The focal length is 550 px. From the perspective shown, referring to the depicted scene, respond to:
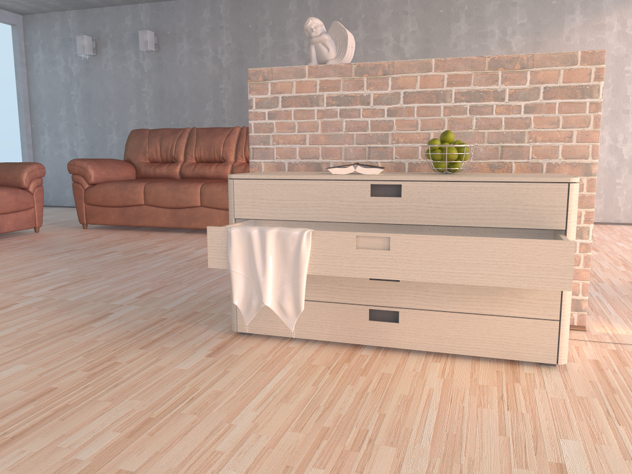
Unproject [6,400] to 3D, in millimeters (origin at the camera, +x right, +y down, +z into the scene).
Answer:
(-873, 461, 1544)

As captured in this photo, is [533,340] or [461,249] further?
[533,340]

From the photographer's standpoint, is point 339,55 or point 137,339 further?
point 339,55

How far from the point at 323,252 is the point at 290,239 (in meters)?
0.11

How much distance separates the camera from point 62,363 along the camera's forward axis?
71.4 inches

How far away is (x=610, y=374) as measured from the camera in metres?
1.71

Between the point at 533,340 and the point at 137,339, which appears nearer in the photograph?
the point at 533,340

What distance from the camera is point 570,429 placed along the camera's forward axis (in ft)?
4.49

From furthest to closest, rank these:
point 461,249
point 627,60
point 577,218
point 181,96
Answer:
point 181,96 > point 627,60 > point 577,218 > point 461,249

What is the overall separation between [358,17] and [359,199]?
4.51m

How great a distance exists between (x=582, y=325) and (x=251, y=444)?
1.46 meters

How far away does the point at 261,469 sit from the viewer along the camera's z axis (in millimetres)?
1202

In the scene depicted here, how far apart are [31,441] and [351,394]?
0.83 metres

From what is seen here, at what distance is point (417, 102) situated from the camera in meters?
2.20

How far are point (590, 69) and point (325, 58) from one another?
103cm

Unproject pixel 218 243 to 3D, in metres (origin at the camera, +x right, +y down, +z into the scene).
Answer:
(-0.32, 0.02, 1.81)

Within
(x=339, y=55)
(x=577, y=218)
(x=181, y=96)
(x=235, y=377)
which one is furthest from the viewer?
(x=181, y=96)

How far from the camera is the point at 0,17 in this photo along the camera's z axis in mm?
6747

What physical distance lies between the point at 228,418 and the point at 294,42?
529 centimetres

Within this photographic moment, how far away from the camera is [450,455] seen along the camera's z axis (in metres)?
1.25

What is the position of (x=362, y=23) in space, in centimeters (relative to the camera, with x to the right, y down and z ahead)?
(49, -225, 579)

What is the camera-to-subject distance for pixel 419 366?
5.83 ft

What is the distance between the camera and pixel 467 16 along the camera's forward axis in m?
5.47
